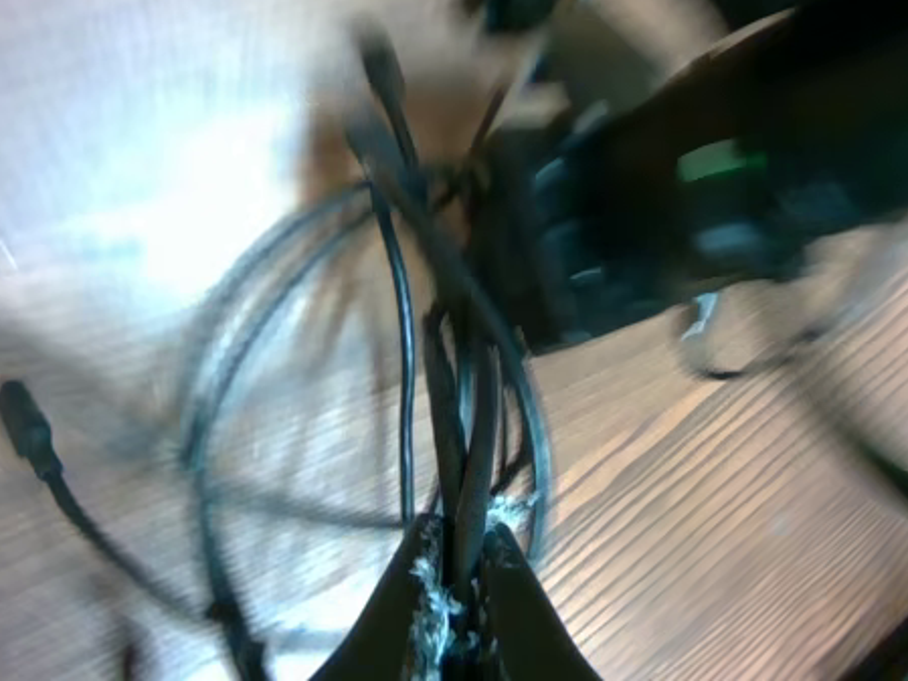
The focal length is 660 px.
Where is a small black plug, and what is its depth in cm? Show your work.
Location: (23, 421)
Opposite edges: (4, 382), (51, 476)
Span in pixels = √((51 - 4)² + (476 - 382)²) = 105 px
Actual span ≈ 3.3 cm
Distance from the camera = focal length × actual span / span in pixels = 660 × 3.3 / 105 = 20.7 cm
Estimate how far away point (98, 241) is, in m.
0.214
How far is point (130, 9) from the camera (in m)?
0.219
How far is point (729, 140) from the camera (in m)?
0.156
